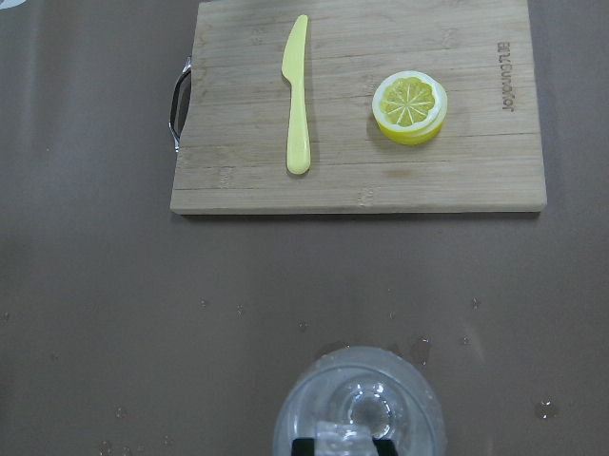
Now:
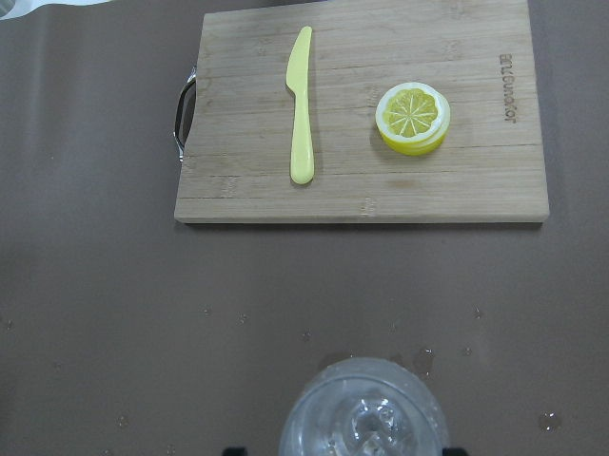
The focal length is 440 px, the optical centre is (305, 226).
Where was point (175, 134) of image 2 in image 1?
[170, 125]
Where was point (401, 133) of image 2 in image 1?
[398, 122]
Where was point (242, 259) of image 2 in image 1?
[238, 250]
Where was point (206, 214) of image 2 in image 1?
[202, 205]
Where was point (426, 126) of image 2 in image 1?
[423, 115]
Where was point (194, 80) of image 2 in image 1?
[189, 70]
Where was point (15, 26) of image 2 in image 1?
[8, 17]
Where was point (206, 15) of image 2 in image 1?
[200, 4]
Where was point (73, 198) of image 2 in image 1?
[69, 190]
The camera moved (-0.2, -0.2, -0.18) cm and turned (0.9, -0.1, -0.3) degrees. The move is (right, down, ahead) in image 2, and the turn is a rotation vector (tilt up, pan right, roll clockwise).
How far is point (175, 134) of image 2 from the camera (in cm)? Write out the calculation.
Match in image 1: (170, 125)
Lens distortion: small
With the camera's turn undone = (170, 125) rotated by (-0.9, 0.1, 0.3) degrees = (172, 132)
Shift in x = 172 - 175 = -3 px, too small to triangulate
Estimated depth ≈ 46.8 cm
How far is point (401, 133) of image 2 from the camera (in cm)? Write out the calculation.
Match in image 1: (398, 122)
Lens distortion: small
With the camera's turn undone = (398, 122) rotated by (-0.9, 0.1, 0.3) degrees = (399, 130)
Shift in y = 130 - 133 = -3 px, too small to triangulate
Estimated depth ≈ 37.7 cm
